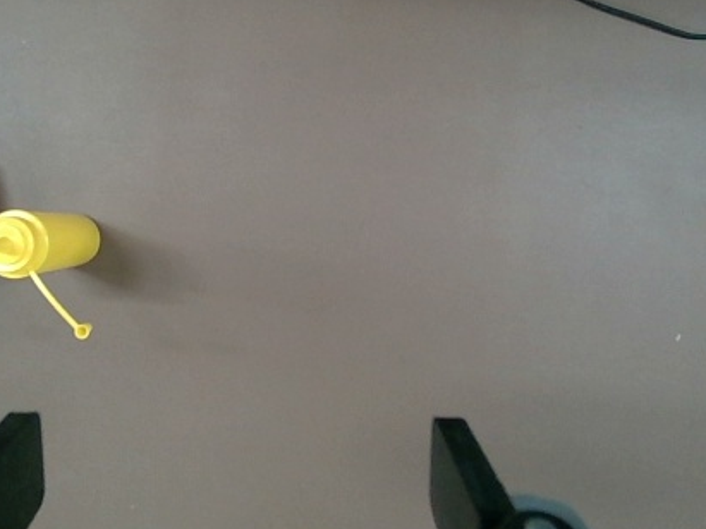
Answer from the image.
Operator question: is the yellow squeeze bottle at (24, 243) on the right of the gripper?
A. Yes
B. No
-> B
Project the fingertip-to-yellow squeeze bottle at (24, 243) vector onto the approach axis: how long is it?
A. 0.29 m
B. 0.54 m
C. 0.99 m
D. 1.83 m
-> A
